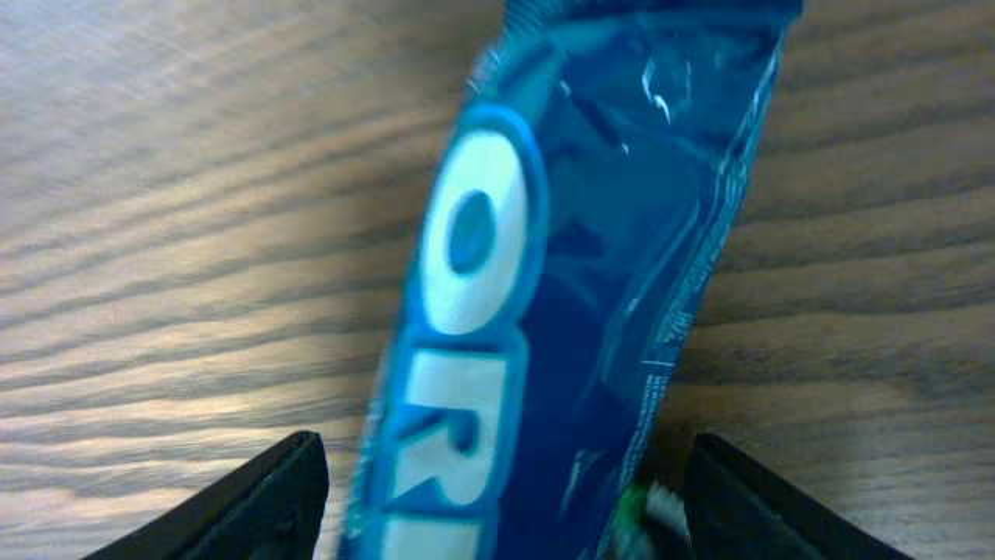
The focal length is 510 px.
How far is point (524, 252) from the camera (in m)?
0.069
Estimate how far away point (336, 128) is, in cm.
11.8
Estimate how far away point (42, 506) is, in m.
0.141
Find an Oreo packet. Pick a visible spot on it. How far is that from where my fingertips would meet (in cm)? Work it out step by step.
Where the fingertips would meet: at (495, 459), depth ≈ 9.5 cm
Oreo packet: at (588, 193), depth ≈ 6.9 cm
Ahead = object depth − fingertip depth = 6.9 − 9.5 = -2.6 cm
Right of the fingertips ≈ 1.3 cm
Down from the fingertips ≈ -4.6 cm
Distance = √(ahead² + right² + down²) = √((-2.6)² + 1.3² + (-4.6)²) = 5.4 cm
